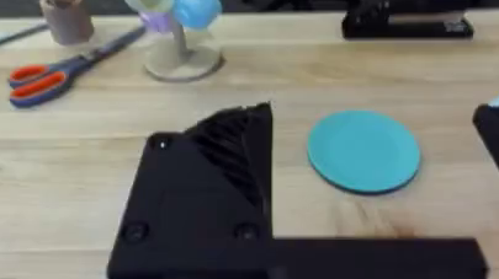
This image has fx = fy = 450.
**Question:** Tell me if the teal plate would slide into a 6.2 centimetres opening without touching the sides.
1) No 2) Yes
**Answer:** 1) No

